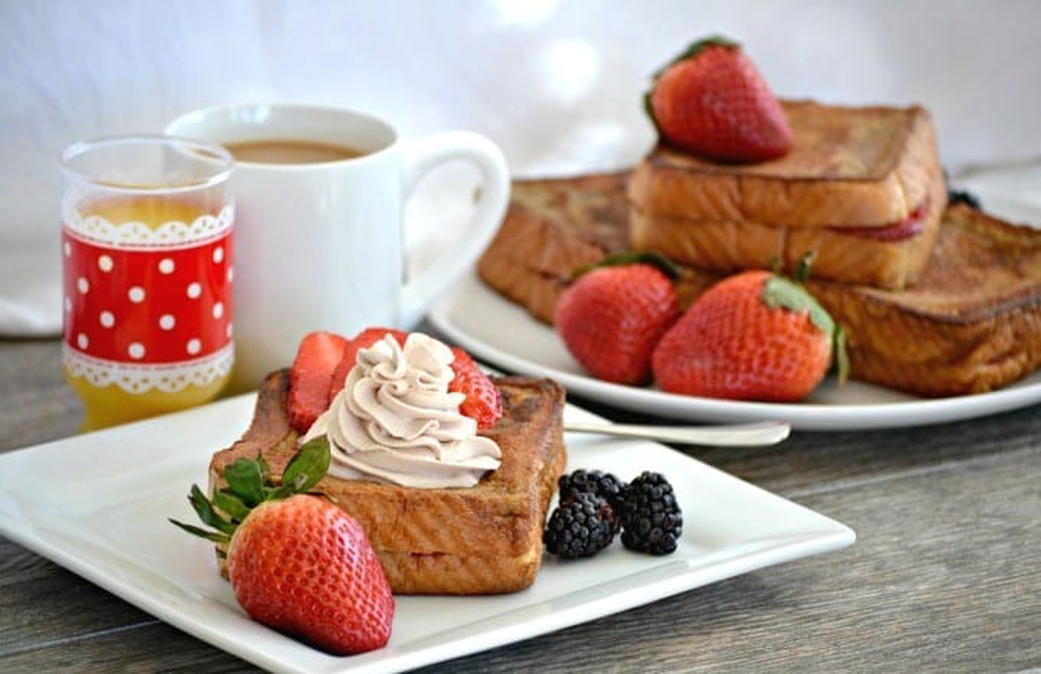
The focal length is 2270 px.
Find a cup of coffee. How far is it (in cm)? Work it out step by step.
Location: (332, 221)
Opposite edges: (234, 258), (504, 163)
Span in pixels = sqrt((504 - 234)**2 + (258 - 163)**2) = 286 px
Physical span ~ 10.5 cm
Distance = focal length * physical span / span in pixels = 2270 * 10.5 / 286 = 83.3 cm
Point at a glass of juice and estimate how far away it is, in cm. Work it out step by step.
Location: (144, 274)
Opposite edges: (144, 415), (147, 137)
Span in pixels = sqrt((147 - 144)**2 + (415 - 137)**2) = 278 px
Physical span ~ 9.6 cm
Distance = focal length * physical span / span in pixels = 2270 * 9.6 / 278 = 78.4 cm
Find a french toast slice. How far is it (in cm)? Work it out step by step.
Location: (440, 518)
Opposite edges: (210, 466), (547, 509)
Span in pixels = sqrt((547 - 210)**2 + (509 - 466)**2) = 340 px
Physical span ~ 10.2 cm
Distance = focal length * physical span / span in pixels = 2270 * 10.2 / 340 = 68.1 cm
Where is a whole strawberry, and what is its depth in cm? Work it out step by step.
Location: (297, 555)
Opposite edges: (225, 469), (377, 647)
Span in pixels = sqrt((377 - 225)**2 + (647 - 469)**2) = 234 px
Physical span ~ 6.6 cm
Distance = focal length * physical span / span in pixels = 2270 * 6.6 / 234 = 64.0 cm
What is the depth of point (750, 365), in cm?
81.8
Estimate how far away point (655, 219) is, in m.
0.911
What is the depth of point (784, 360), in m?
0.816
